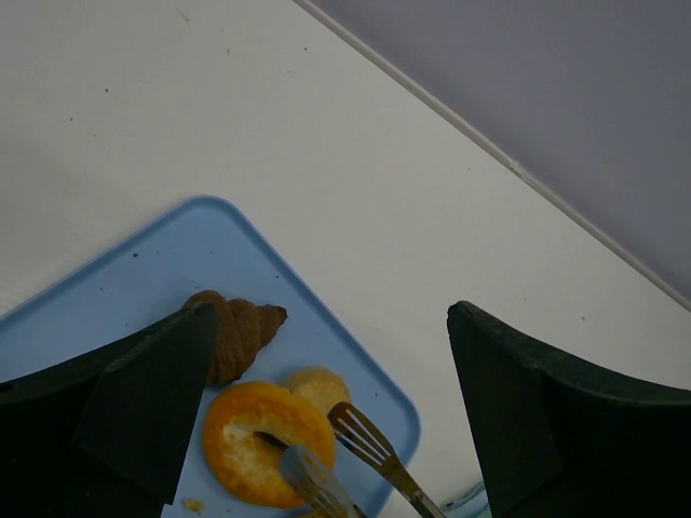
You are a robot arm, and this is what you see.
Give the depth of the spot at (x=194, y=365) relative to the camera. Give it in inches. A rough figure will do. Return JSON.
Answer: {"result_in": 5}
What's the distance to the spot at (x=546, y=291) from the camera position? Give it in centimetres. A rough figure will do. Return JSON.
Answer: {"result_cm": 58}
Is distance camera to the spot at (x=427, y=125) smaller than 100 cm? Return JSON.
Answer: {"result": true}
